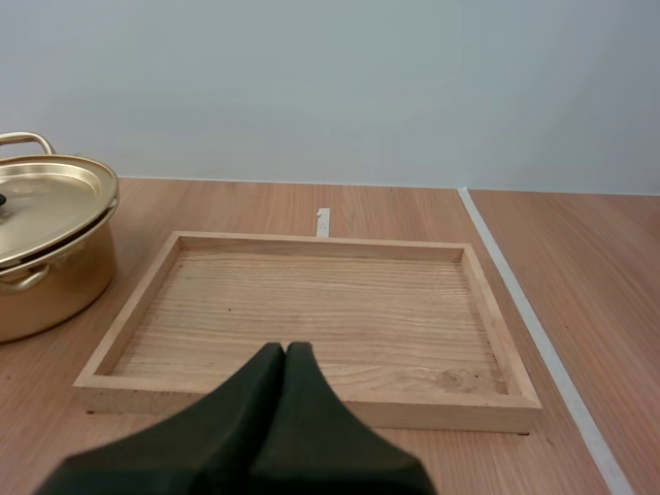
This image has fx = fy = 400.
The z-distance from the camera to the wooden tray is 11.1 in.
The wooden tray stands 0.9 in high.
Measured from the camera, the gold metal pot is 9.9 in away.
